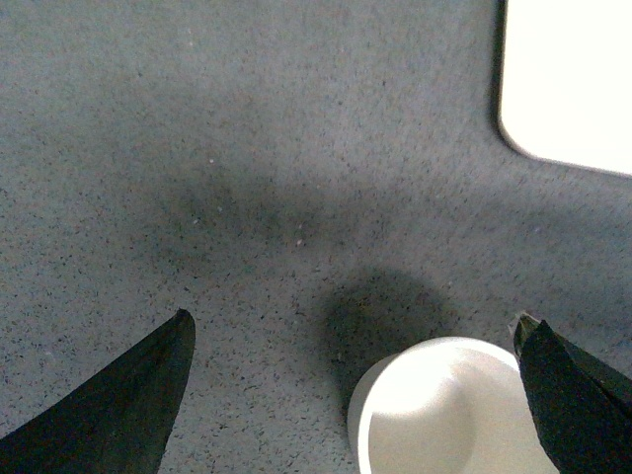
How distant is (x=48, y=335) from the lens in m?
0.25

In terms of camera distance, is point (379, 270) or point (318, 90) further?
point (318, 90)

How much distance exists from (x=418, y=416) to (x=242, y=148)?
0.22 m

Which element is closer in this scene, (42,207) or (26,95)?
(42,207)

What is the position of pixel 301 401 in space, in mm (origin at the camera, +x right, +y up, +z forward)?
(-9, -98, 244)

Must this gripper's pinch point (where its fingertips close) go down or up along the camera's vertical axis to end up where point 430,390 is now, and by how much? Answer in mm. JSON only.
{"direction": "down", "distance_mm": 69}

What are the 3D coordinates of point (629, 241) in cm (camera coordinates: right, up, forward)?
(22.2, 0.1, 27.6)

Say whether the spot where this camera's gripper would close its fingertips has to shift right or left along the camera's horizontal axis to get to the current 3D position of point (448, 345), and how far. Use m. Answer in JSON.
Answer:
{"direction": "right", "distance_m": 0.051}

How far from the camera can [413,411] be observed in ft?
0.78

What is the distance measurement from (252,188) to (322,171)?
0.05 m

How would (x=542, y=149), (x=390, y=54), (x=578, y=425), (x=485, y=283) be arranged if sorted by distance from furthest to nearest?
(x=390, y=54)
(x=542, y=149)
(x=485, y=283)
(x=578, y=425)

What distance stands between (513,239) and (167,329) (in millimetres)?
257

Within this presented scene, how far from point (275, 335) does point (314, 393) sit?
44mm

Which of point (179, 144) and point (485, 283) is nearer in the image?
point (485, 283)

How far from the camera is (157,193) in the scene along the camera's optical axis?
28.5 cm

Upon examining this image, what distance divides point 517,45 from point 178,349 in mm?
379

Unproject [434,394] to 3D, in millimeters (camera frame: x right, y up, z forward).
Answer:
(73, -93, 241)

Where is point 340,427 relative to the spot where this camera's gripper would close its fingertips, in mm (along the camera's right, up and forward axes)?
(6, -91, 138)

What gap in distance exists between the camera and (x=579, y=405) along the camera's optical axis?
7.9 centimetres

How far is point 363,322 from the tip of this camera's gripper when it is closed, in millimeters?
162

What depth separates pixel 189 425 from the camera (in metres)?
0.24

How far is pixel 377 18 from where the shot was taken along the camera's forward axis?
1.155ft

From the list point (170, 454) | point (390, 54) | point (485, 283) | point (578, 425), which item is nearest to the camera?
point (578, 425)

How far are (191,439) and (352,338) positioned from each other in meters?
0.12

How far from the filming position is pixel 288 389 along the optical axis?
246 millimetres

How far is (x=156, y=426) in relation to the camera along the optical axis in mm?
83

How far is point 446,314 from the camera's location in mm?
262
